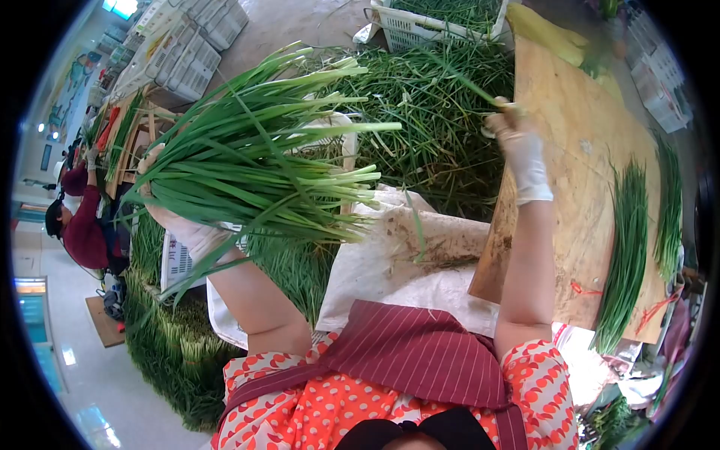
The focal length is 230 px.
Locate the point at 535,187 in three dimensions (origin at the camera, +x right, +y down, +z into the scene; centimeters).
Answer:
(19.9, -4.2, 20.8)

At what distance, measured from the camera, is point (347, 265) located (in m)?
0.397

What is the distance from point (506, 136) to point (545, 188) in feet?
0.270

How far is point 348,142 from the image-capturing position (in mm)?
512

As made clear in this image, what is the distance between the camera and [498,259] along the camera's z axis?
0.314m

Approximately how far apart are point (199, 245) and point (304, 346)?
0.177 metres

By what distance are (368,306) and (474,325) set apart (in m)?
0.177

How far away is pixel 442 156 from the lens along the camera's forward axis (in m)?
0.540

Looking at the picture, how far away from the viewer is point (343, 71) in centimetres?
19.6

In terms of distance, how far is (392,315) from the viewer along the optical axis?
262 mm

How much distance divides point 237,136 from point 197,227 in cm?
10.8

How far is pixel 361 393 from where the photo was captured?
178mm

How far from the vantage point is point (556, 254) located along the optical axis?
0.286 meters

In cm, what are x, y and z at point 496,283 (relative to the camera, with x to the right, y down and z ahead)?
(21.3, 9.5, 31.3)

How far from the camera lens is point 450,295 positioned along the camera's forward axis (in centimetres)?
35.5

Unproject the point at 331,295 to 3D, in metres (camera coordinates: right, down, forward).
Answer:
(-0.056, 0.126, 0.390)

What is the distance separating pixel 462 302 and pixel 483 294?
41 millimetres
